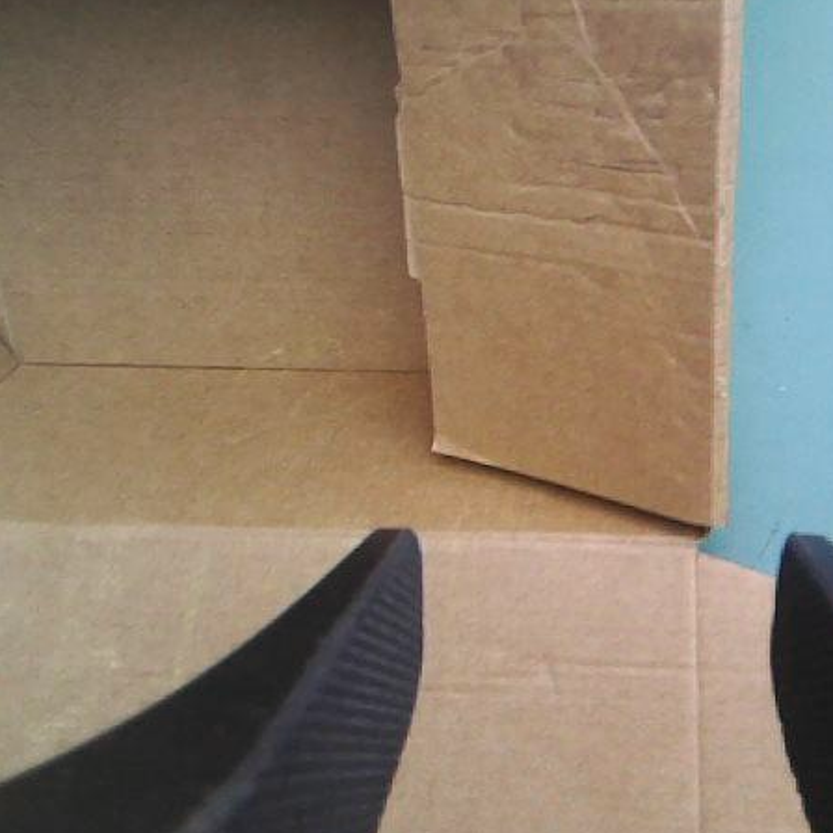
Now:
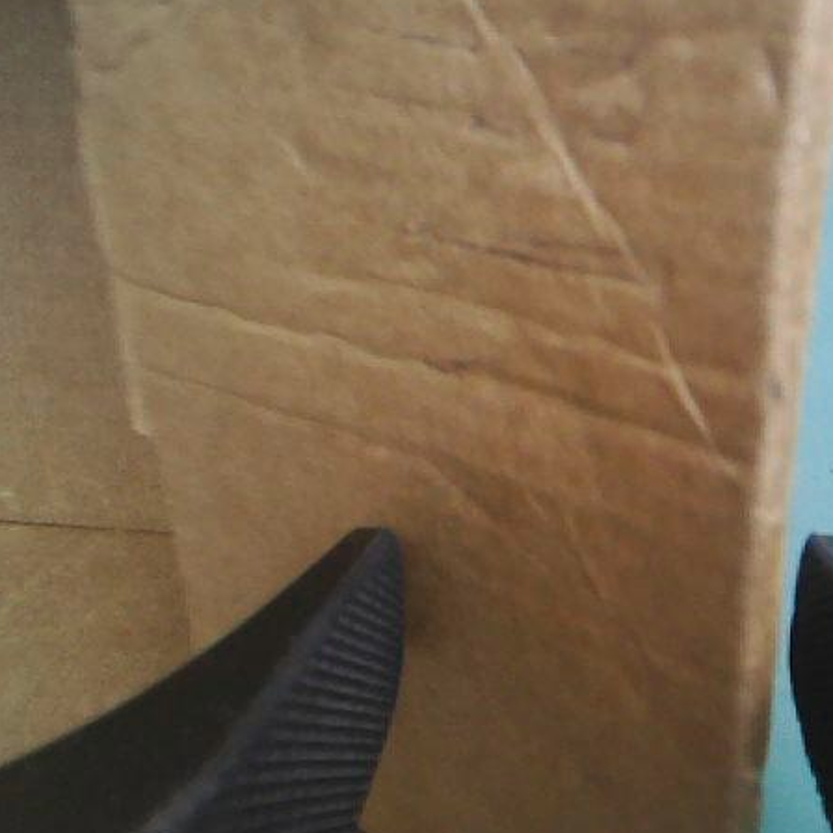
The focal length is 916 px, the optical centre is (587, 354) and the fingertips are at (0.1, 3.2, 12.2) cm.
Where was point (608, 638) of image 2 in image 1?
[657, 332]
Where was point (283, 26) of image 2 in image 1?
[509, 75]
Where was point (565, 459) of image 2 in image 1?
[636, 254]
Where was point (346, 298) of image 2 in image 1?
[532, 194]
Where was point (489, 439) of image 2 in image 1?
[602, 251]
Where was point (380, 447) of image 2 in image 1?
[547, 263]
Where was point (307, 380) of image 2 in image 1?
[510, 235]
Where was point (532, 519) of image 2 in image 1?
[622, 284]
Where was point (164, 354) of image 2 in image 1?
[431, 232]
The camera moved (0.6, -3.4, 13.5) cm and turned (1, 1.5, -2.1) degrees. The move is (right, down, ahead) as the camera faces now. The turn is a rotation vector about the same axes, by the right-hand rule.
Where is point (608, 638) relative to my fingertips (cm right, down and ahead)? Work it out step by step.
In image 1: (657, 332)
Lens distortion: small
Without the rotation = (657, 332) rotated by (-1, -1.5, 2.1) degrees = (633, 350)
Parallax in y = 350 - 638 = -288 px
Pixels from centre = 350 - 354 = -4 px
Depth = (focal length * move down - pixels from centre * move ahead) / parallax = (916 * (-3.4) - (-4) * 13.5) / (-288) = (-3114.4 - (-54)) / (-288) = -3060.4 / (-288) = 10.6 cm
Right of the camera = (x - centre x) * depth / focal length = (608 - 587) * 10.6 / 916 = 0.2 cm
Down from the camera = (y - centre y) * depth / focal length = (638 - 354) * 10.6 / 916 = 3.3 cm
Offset = (right, down, depth) - fingertips = (0.2, 3.3, 10.6) - (0.1, 3.2, 12.2) = (0.1, 0.1, -1.6) cm
Is that point where the fingertips would close? yes
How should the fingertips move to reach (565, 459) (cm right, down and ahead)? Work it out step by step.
In image 1: (636, 254)
Lens distortion: small
Without the rotation = (636, 254) rotated by (-1, -1.5, 2.1) degrees = (615, 272)
Parallax in y = 272 - 459 = -187 px
Pixels from centre = 272 - 354 = -82 px
Depth = (focal length * move down - pixels from centre * move ahead) / parallax = (916 * (-3.4) - (-82) * 13.5) / (-187) = (-3114.4 - (-1107)) / (-187) = -2007.4 / (-187) = 10.7 cm
Right of the camera = (x - centre x) * depth / focal length = (565 - 587) * 10.7 / 916 = -0.3 cm
Down from the camera = (y - centre y) * depth / focal length = (459 - 354) * 10.7 / 916 = 1.2 cm
Offset = (right, down, depth) - fingertips = (-0.3, 1.2, 10.7) - (0.1, 3.2, 12.2) = (-0.4, -2.0, -1.5) cm
Is that point where the fingertips would close? no
